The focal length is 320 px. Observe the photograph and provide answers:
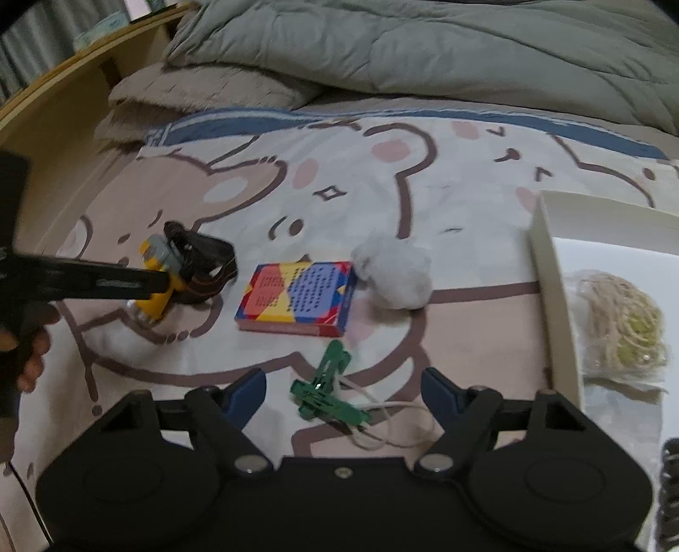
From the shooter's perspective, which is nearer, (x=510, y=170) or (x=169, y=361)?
(x=169, y=361)

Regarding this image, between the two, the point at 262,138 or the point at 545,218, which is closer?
the point at 545,218

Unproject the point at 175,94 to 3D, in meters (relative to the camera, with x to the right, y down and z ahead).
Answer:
(-0.318, -0.375, 0.440)

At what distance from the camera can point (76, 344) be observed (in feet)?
0.850

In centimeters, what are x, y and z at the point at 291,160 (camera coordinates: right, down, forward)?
(-7.0, -17.4, 37.9)

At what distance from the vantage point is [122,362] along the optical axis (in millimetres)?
252

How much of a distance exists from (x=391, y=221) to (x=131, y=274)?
0.229 m

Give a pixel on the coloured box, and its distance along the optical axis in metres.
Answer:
[297,295], 0.245 metres

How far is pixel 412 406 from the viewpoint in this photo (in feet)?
0.625

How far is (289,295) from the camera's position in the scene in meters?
0.248

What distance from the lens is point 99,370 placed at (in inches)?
9.59

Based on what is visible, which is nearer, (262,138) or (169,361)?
(169,361)

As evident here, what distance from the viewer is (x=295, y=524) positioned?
4.1 centimetres

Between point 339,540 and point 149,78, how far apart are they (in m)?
0.730

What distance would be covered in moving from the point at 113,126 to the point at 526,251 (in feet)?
2.728

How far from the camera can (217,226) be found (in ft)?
1.142

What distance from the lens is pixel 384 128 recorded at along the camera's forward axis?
0.367m

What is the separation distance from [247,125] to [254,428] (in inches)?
18.19
